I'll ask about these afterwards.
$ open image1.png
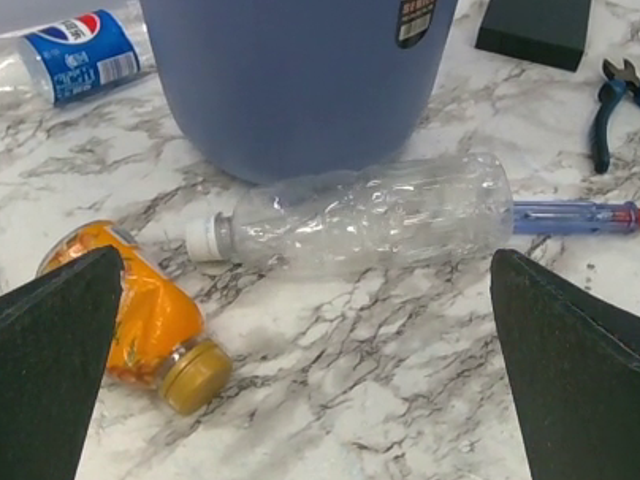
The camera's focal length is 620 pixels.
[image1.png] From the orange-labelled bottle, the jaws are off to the right as seen in the photo.
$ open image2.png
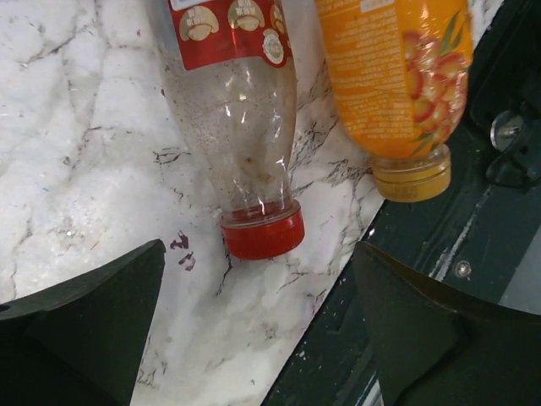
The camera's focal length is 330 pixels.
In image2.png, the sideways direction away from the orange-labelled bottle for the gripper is left.
